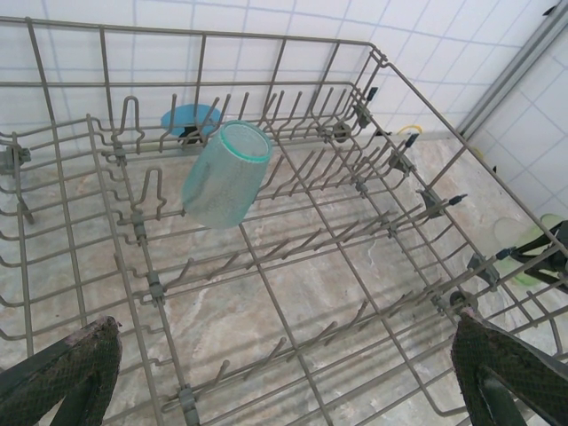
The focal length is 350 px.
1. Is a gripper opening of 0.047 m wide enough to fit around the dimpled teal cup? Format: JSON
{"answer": false}
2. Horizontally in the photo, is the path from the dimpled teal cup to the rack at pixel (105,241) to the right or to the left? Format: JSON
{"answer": "left"}
